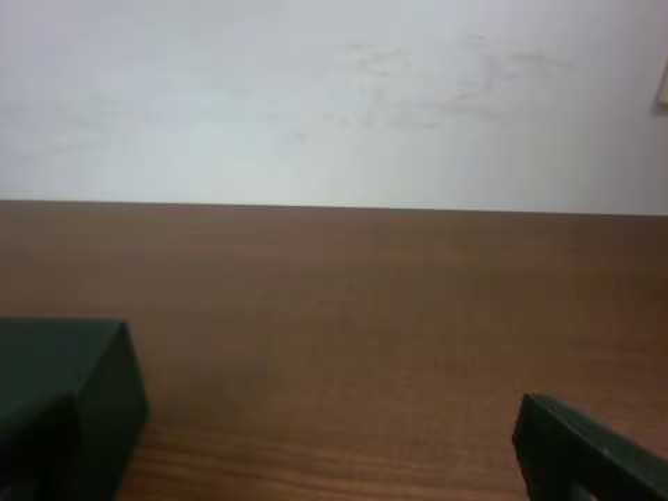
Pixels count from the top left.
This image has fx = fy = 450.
1. Tell me the distance from the camera to point (592, 373). (in inches)
Around 14.1 inches
2. Given point (191, 391) and point (228, 304), return the one closer to the camera.
Point (191, 391)
3. If I'm looking through this camera, how far away is point (606, 475) in inches?
Around 2.8 inches
4. I'd like the distance from the camera to point (624, 82). (in inches)
Around 21.5 inches
5. What's the camera depth reading for point (86, 77) in inches?
Around 22.4 inches
6. What is the true 3D distance from point (624, 82) to point (592, 373) in inches?
Around 14.5 inches
7. What is the true 3D distance from point (606, 475) to point (86, 77) in inches?
Around 26.5 inches
8. I want to know how far point (658, 234) is from the camera. (in inches)
Around 22.4 inches
